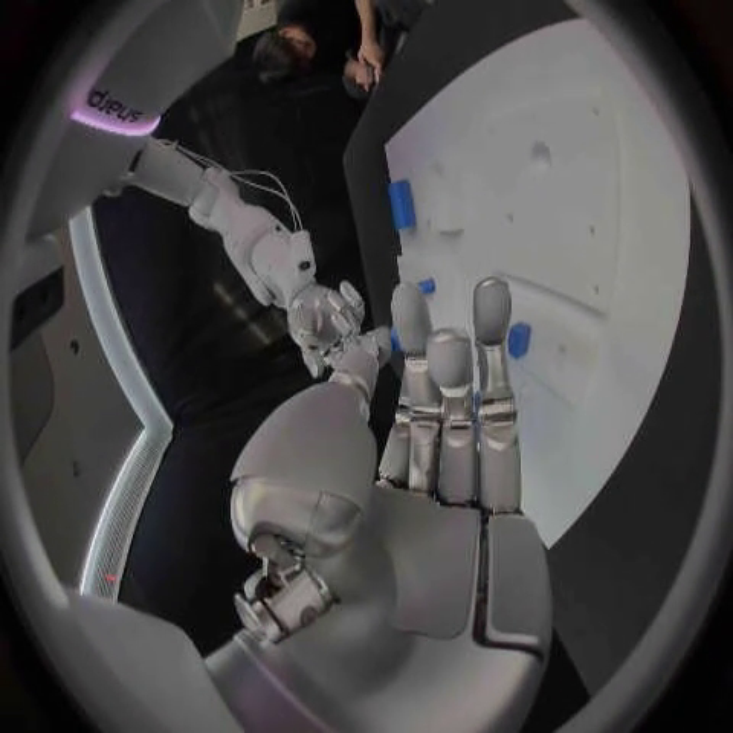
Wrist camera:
1. Depth to point (x=406, y=232), please.
12.8 in
2. Depth to point (x=472, y=243), please.
7.5 in
3. Depth to point (x=538, y=512), please.
6.8 in
4. Depth to point (x=454, y=177), please.
6.9 in
5. Depth to point (x=377, y=238), please.
19.4 in
